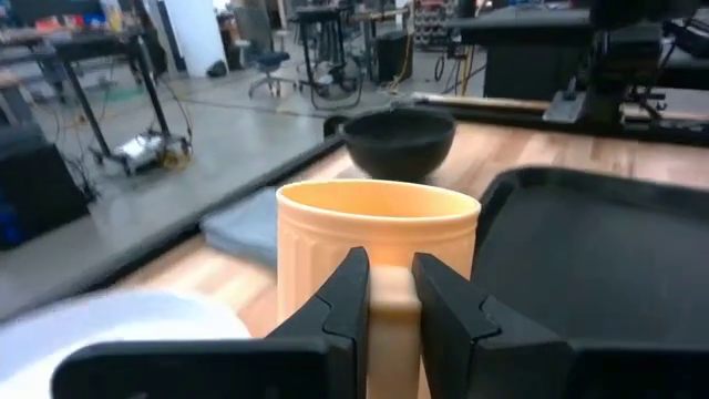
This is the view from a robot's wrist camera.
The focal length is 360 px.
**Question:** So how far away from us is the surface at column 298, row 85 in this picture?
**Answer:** about 462.0 centimetres

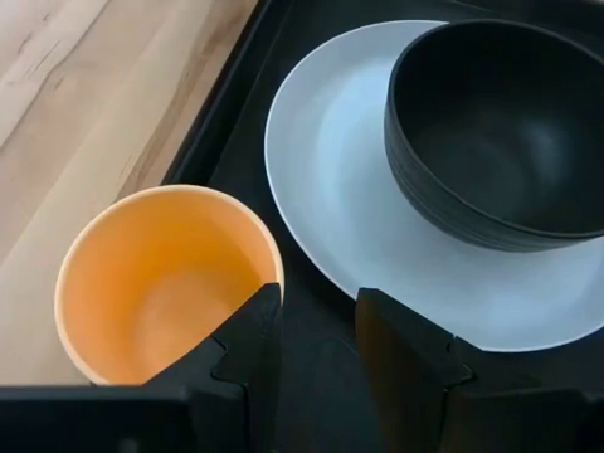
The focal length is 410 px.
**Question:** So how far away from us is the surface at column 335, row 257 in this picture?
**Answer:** about 25.4 centimetres

